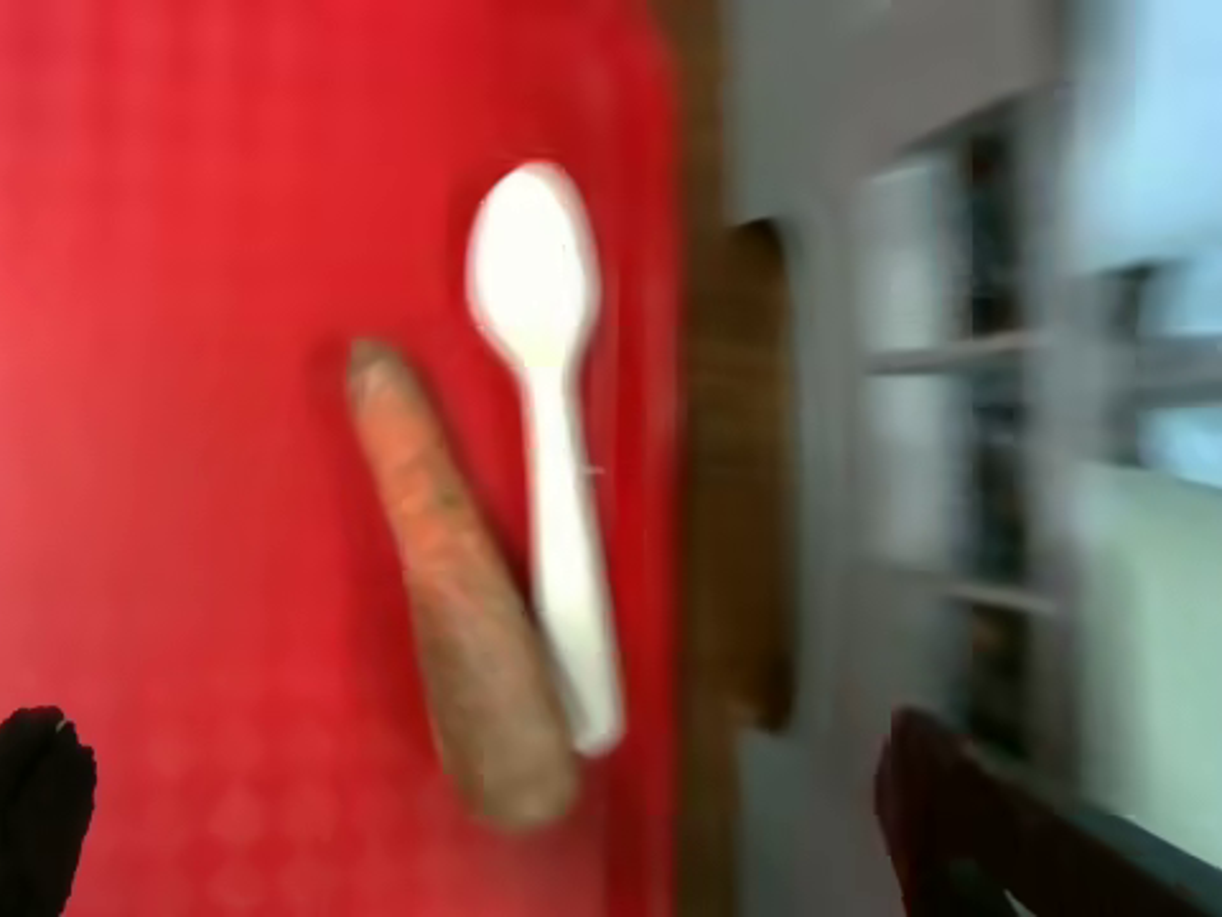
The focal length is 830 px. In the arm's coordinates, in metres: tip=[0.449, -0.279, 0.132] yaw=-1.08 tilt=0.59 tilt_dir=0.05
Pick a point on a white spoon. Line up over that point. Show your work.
White spoon: at (530, 271)
Spot straight below the gripper: (353, 619)
Error right in the picture: about 0.046 m
Error up in the picture: about 0.097 m
Picture right, in the arm's axes = (cos(yaw), sin(yaw)) = (cos(-1.08), sin(-1.08)) = (0.471, -0.882)
Picture up, in the arm's axes = (-sin(yaw), cos(yaw)) = (0.882, 0.471)
Move = error right * picture right + error up * picture up = 0.046 * (0.471, -0.882) + 0.097 * (0.882, 0.471) = (0.107, 0.005) m
New position = tip + move = (0.449, -0.279) + (0.107, 0.005) = (0.556, -0.274) m
Distance to move = sqrt(0.107^2 + 0.005^2) = 0.107 m
Lined up before moving (within 0.02 m)? 0.107 >= 0.02, so no
